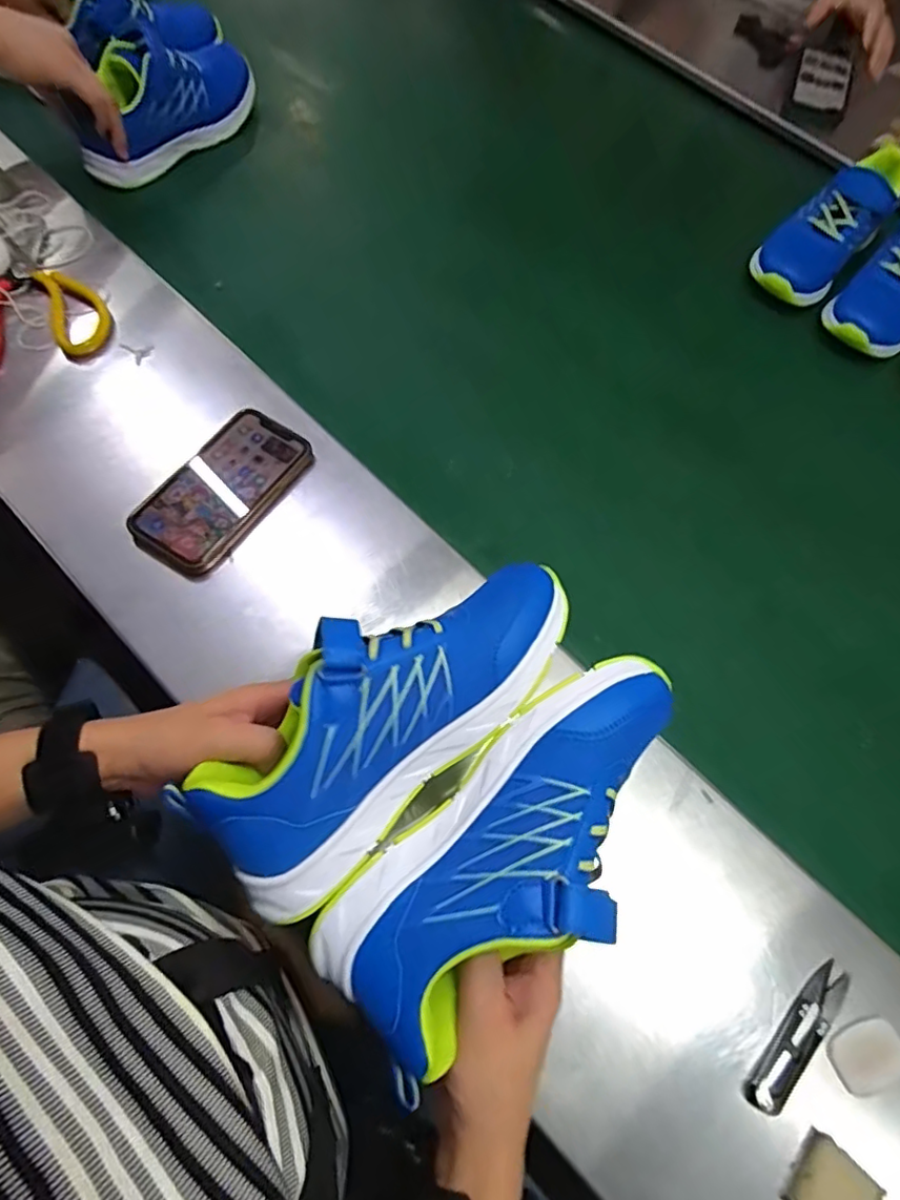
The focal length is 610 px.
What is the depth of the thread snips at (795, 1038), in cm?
38.8
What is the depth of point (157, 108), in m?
0.65
